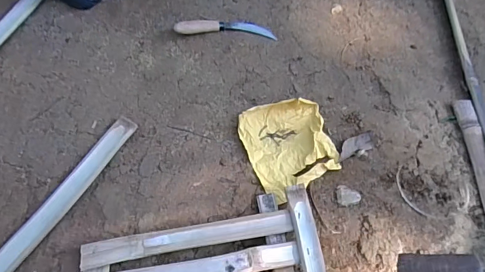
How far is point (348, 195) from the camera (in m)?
0.63
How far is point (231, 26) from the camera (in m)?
0.75
